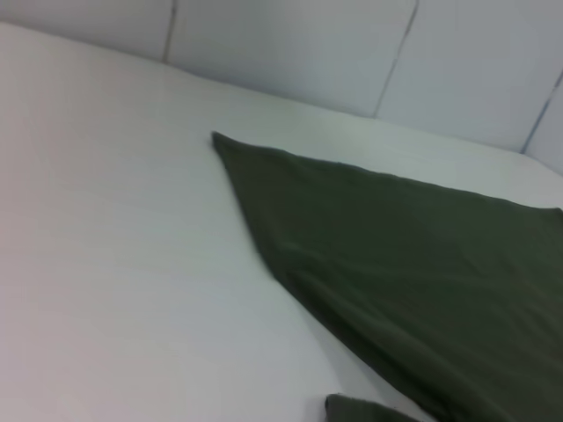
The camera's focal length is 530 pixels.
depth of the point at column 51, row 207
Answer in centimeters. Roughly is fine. It's roughly 38 cm from the lens.
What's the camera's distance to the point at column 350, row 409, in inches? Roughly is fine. It's roughly 11 in from the lens.
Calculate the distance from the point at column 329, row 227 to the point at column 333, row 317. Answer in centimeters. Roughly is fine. I'd say 15 cm.
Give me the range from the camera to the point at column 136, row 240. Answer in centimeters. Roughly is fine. It's about 38 cm away.
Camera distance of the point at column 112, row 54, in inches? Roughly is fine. The point at column 112, row 54 sits about 32 in away.
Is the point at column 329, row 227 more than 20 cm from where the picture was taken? yes
